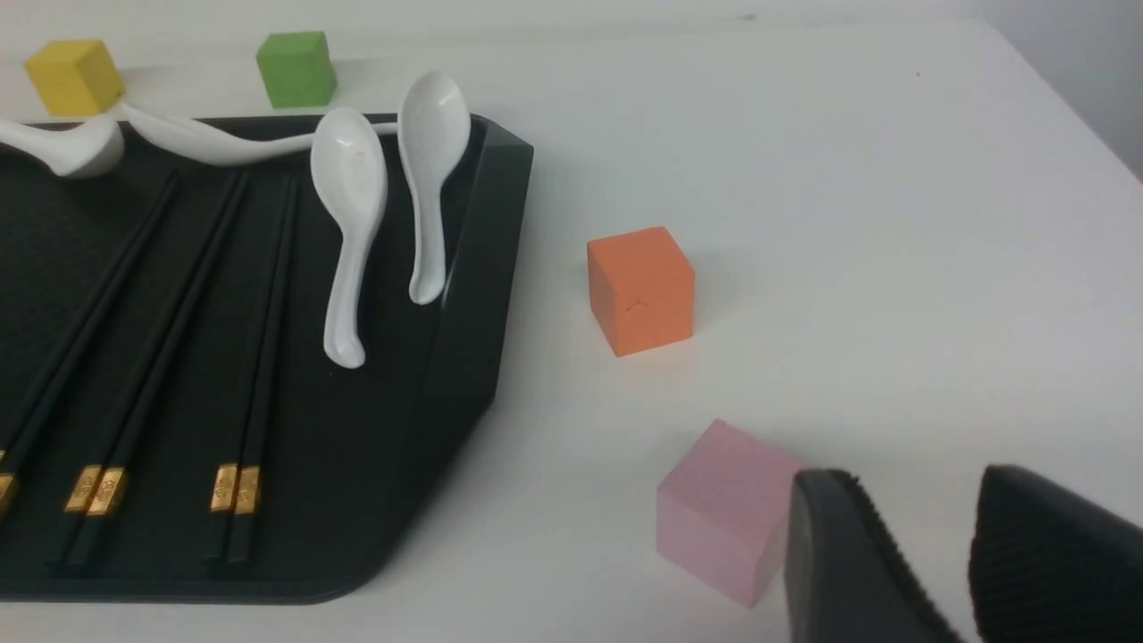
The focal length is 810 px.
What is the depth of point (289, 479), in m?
0.29
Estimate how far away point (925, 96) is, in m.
0.48
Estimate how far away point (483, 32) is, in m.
0.60
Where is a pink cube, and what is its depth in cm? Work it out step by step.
Pixel: (723, 509)
Edge pixels: (690, 573), (770, 445)
Size in pixels = √((770 - 690)² + (573 - 445)²) = 151 px
Real size ≈ 4.8 cm
Distance = focal length · real size / size in pixels = 810 · 4.8 / 151 = 25.7 cm
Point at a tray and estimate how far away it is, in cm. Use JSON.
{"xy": [482, 233], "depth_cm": 35.1}
